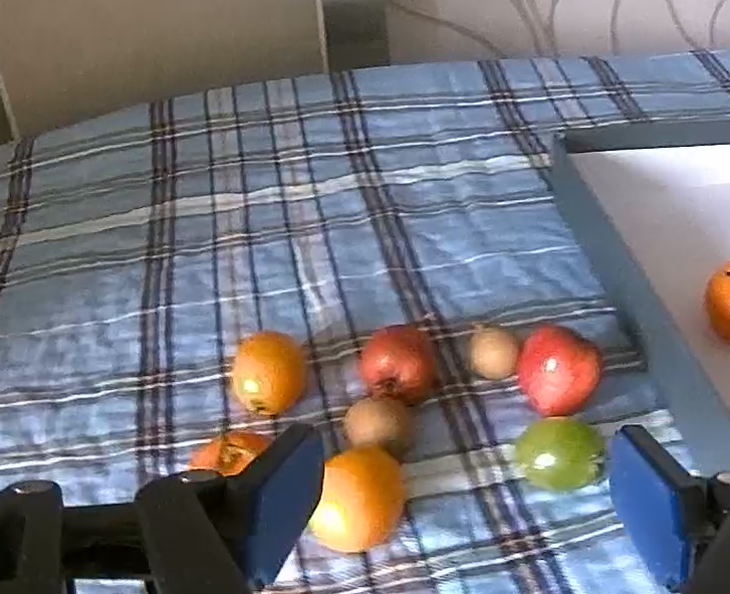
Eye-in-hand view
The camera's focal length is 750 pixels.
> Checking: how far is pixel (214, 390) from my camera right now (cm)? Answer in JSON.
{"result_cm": 31.9}
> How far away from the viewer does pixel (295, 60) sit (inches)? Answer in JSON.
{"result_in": 23.6}
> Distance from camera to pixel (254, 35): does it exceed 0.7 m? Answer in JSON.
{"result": false}
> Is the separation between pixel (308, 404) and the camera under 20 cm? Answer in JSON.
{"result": false}
